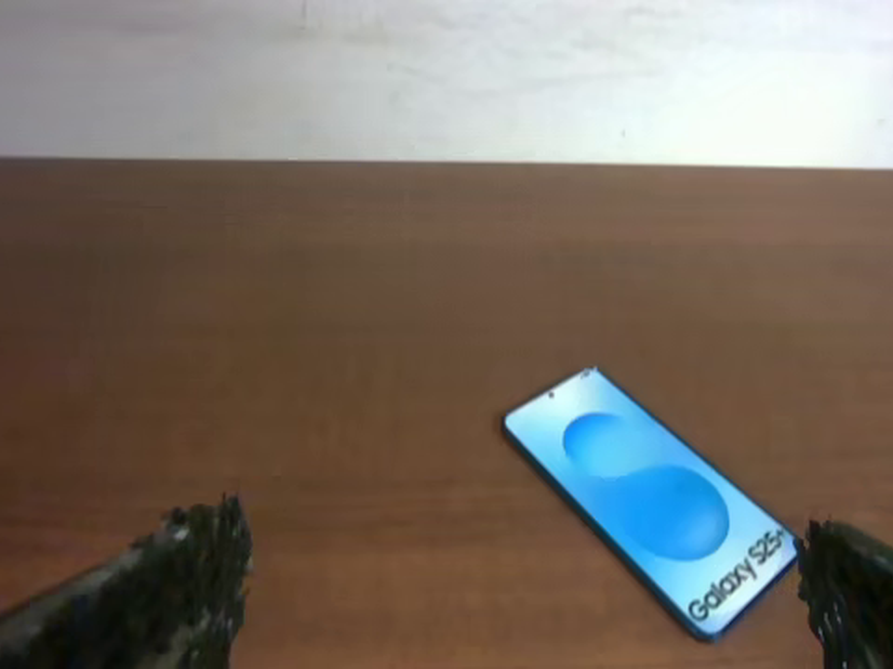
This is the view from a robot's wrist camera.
(1) With respect to the gripper, is the phone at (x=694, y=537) located on the left or on the right?
Solution: right
(2) Robot self-check: advance 100 mm in gripper direction; still short of the phone?
Solution: Yes.
